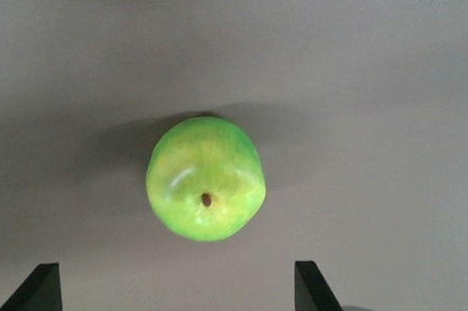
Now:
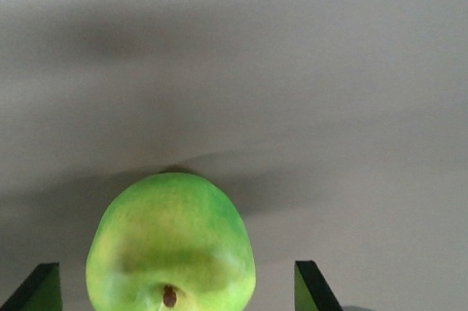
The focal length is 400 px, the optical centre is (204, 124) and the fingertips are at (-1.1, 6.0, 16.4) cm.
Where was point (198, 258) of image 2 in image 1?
[228, 172]
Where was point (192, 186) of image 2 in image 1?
[222, 125]
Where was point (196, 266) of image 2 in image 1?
[227, 177]
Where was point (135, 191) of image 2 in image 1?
[180, 128]
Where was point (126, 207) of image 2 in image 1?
[176, 138]
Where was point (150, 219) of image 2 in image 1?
[195, 145]
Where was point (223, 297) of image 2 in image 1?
[244, 200]
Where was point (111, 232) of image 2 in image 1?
[167, 155]
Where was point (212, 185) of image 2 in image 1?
[234, 125]
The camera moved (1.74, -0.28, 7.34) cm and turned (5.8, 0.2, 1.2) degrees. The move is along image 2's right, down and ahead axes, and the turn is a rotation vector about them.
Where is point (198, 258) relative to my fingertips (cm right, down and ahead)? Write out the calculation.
In image 1: (228, 172)
Lens distortion: small
Corrected for the turn = (228, 172) rotated by (-5.8, -0.2, -1.2) degrees = (228, 213)
Shift in y = 213 − 258 = -45 px
Pixels from centre = 213 − 124 = 89 px
Depth = (focal length × move down − pixels from centre × move ahead) ÷ shift = (400 × (-0.28) − 89 × 7.34) ÷ (-45) = (-112 − 653.26) ÷ (-45) = -765.26 ÷ (-45) = 17.0 cm
Right of the camera = (x − centre x) × depth ÷ focal length = (198 − 204) × 17.0 ÷ 400 = -0.3 cm
Down from the camera = (y − centre y) × depth ÷ focal length = (258 − 124) × 17.0 ÷ 400 = 5.7 cm
From the fingertips = (right, down, depth) − fingertips = (-0.3, 5.7, 17.0) − (-1.1, 6.0, 16.4) = (0.8, -0.3, 0.6) cm
Between the fingers? maybe
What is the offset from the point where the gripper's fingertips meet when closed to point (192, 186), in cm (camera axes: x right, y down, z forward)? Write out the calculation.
In image 1: (222, 125)
Lens distortion: small
Corrected for the turn = (222, 125) rotated by (-5.8, -0.2, -1.2) degrees = (221, 165)
Shift in x = 221 − 192 = 29 px
Pixels from centre = 221 − 204 = 17 px
Depth = (focal length × move right − pixels from centre × move ahead) ÷ shift = (400 × 1.74 − 17 × 7.34) ÷ 29 = (696 − 124.78) ÷ 29 = 571.22 ÷ 29 = 19.7 cm
Right of the camera = (x − centre x) × depth ÷ focal length = (192 − 204) × 19.7 ÷ 400 = -0.6 cm
Down from the camera = (y − centre y) × depth ÷ focal length = (186 − 124) × 19.7 ÷ 400 = 3.1 cm
From the fingertips = (right, down, depth) − fingertips = (-0.6, 3.1, 19.7) − (-1.1, 6.0, 16.4) = (0.5, -2.9, 3.3) cm
Between the fingers? no
